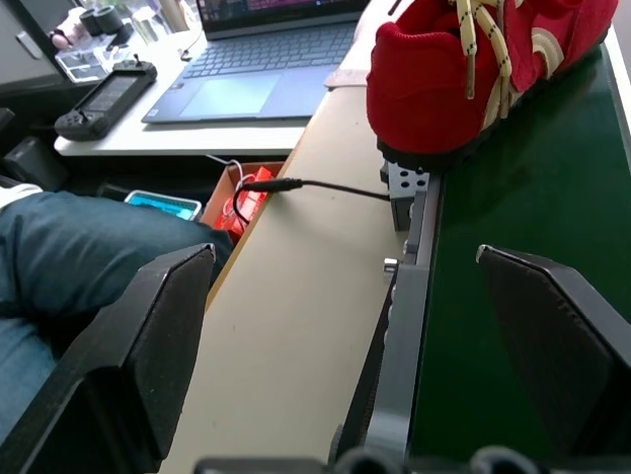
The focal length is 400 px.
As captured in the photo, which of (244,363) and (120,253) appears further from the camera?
(120,253)

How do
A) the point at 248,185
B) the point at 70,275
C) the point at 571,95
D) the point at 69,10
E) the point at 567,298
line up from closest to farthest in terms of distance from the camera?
the point at 567,298 < the point at 571,95 < the point at 248,185 < the point at 70,275 < the point at 69,10

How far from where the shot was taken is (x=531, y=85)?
19.3 cm

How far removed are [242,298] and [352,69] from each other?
25.6 cm

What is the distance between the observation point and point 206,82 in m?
0.625

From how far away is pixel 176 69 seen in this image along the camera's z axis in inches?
27.33

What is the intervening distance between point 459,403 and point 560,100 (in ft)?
0.534

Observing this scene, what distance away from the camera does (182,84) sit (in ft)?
2.122

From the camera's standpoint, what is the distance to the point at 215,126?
22.04 inches

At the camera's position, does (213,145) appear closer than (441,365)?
No

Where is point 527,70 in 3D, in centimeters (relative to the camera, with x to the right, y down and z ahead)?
(10.0, -7.9, 18.8)

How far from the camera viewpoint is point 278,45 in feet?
2.066

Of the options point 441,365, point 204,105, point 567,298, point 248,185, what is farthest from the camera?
point 204,105

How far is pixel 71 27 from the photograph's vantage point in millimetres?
962

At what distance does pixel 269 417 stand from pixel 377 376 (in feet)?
0.310

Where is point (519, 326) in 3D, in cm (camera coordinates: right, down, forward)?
(4.4, 2.0, 8.6)

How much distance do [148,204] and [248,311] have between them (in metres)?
0.901

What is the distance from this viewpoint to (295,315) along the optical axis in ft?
0.831

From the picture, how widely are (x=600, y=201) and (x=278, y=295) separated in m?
0.184

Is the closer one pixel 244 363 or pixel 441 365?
pixel 441 365

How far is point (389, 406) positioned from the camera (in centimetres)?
13.2

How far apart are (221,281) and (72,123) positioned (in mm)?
513

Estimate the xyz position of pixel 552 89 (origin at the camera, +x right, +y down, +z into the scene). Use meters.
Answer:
(0.125, -0.078, 0.208)
